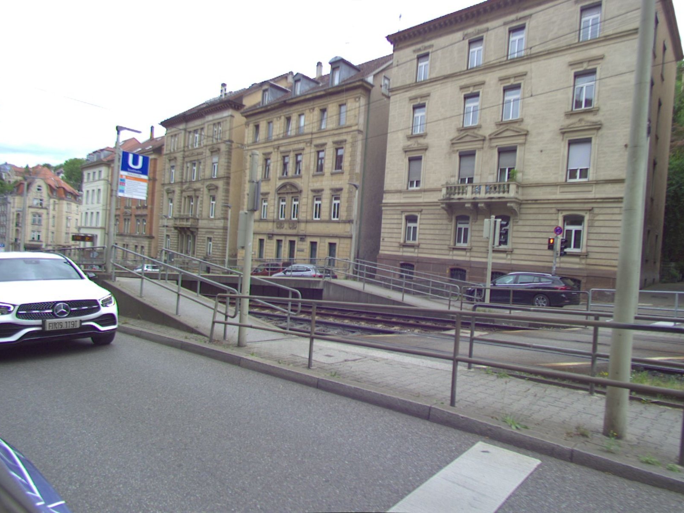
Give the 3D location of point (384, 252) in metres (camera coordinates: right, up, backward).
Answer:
(2.91, 0.29, -28.45)

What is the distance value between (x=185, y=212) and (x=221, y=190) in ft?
24.5

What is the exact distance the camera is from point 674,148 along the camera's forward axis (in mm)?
32082

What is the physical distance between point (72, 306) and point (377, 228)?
26.2 meters

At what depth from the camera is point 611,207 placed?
1934 cm

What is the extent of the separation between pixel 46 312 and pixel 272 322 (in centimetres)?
569

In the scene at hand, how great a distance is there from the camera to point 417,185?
90.1ft

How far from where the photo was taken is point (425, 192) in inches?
1041

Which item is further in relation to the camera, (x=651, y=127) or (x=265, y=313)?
(x=265, y=313)

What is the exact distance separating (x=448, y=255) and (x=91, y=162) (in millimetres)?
71094

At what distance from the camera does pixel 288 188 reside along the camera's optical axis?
3549cm

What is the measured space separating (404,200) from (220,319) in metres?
20.3

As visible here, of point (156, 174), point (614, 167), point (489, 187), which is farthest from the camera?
point (156, 174)

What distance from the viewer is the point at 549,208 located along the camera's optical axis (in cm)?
2125

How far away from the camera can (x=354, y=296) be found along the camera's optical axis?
15.7m

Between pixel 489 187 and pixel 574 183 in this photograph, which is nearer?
pixel 574 183

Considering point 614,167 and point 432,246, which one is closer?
point 614,167

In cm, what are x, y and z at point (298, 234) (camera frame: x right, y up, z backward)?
(-347, 175, -3468)

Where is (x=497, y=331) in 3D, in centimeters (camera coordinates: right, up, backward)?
(406, -190, -1096)

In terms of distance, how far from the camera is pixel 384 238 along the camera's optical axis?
28532 mm

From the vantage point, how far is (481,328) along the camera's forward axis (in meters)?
11.3

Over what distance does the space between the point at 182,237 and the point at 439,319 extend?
137 ft

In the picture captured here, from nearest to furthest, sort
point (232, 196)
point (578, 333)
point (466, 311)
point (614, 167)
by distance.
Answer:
point (578, 333) → point (466, 311) → point (614, 167) → point (232, 196)
